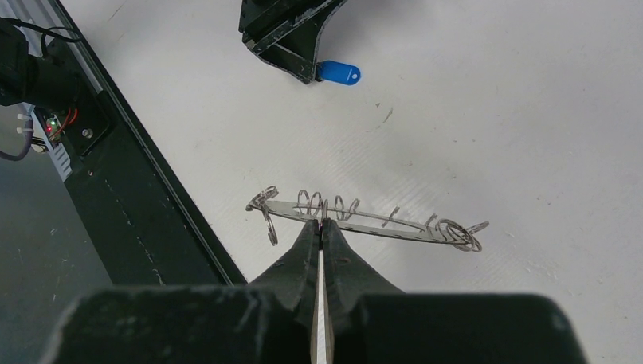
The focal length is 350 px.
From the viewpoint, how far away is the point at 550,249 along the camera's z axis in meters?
0.293

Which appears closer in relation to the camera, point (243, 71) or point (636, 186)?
point (636, 186)

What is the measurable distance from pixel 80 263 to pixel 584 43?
629 millimetres

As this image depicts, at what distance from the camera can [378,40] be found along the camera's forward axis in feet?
1.214

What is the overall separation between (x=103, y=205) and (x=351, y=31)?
388 millimetres

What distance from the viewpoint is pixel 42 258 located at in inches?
19.02

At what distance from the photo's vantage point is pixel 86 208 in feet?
1.532

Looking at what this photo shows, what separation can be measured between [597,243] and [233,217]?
1.153 ft

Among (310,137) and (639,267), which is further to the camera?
(310,137)

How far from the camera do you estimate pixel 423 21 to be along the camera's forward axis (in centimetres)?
35.7

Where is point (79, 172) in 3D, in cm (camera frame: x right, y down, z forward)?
(-33.9, -1.3, 48.0)

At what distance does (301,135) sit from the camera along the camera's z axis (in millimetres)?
383

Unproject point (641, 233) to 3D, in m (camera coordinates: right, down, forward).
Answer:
(0.261, 0.042, 0.275)

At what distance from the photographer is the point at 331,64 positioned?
0.379 meters

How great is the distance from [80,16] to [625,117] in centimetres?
70.5

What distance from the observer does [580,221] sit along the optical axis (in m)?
0.289

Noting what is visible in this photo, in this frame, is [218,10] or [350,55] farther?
[218,10]

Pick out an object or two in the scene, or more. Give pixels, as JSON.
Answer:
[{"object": "stiff keyring", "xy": [386, 224]}]
